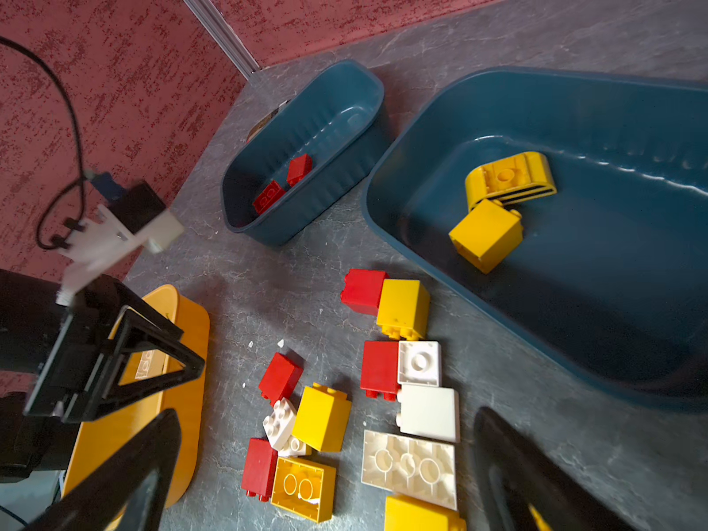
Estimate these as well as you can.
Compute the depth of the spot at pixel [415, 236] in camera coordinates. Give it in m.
Approx. 0.303 m
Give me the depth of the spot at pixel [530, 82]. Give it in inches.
Approx. 9.6 in
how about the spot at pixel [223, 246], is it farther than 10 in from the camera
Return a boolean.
True
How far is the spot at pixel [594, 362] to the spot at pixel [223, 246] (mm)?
Approx. 457 mm
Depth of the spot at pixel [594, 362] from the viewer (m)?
Approx. 0.207 m
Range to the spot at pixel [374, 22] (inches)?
Approx. 20.2 in
